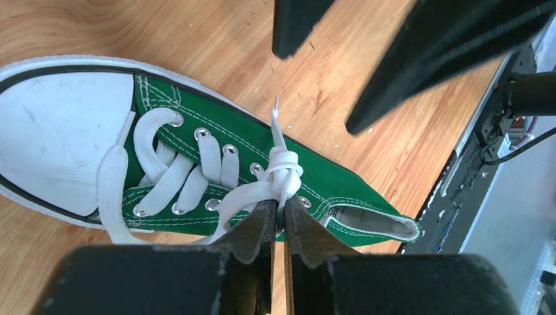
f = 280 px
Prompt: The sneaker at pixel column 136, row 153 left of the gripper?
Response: yes

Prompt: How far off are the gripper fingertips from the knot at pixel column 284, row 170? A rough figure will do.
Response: Something like 3 centimeters.

